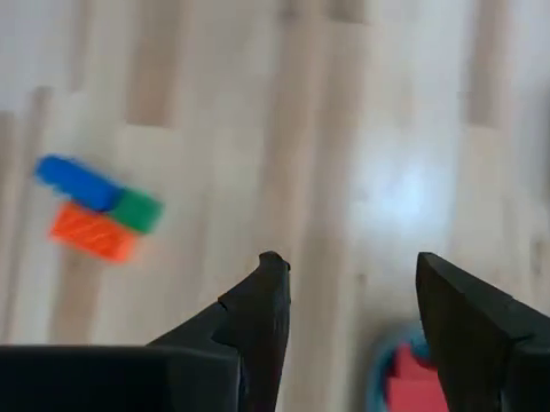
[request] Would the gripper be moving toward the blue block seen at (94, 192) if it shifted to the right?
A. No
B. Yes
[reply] A
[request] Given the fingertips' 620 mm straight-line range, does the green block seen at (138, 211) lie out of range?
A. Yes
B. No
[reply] B
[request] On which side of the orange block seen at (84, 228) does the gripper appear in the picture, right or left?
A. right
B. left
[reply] A
